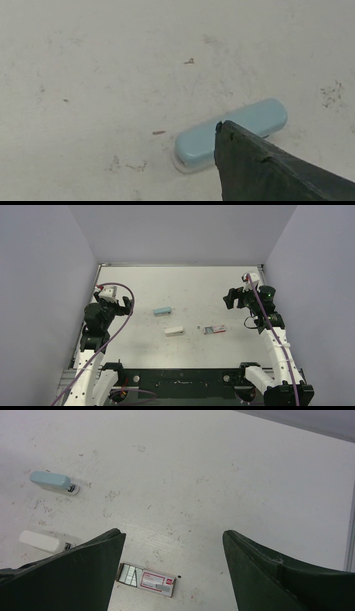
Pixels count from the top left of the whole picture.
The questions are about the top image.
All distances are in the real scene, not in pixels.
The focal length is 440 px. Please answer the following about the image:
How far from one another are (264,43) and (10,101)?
11.24 inches

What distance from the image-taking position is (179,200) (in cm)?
41.4

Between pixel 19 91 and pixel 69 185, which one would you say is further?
pixel 19 91

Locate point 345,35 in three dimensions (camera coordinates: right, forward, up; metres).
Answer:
(0.188, 0.544, 0.075)

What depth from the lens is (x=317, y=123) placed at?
0.48m

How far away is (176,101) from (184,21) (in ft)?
0.34

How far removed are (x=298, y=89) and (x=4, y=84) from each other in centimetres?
30.9

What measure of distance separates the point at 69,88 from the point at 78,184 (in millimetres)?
100

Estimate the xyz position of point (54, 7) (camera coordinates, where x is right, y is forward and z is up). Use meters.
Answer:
(-0.141, 0.489, 0.106)

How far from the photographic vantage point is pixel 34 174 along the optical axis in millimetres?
397

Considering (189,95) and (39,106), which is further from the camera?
(189,95)

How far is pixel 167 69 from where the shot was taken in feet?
1.57

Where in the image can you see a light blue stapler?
(250, 119)

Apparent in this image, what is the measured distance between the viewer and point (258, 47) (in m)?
0.51

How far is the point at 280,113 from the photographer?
420 mm

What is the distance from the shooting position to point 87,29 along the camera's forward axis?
484mm

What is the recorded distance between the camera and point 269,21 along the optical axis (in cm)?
53.5
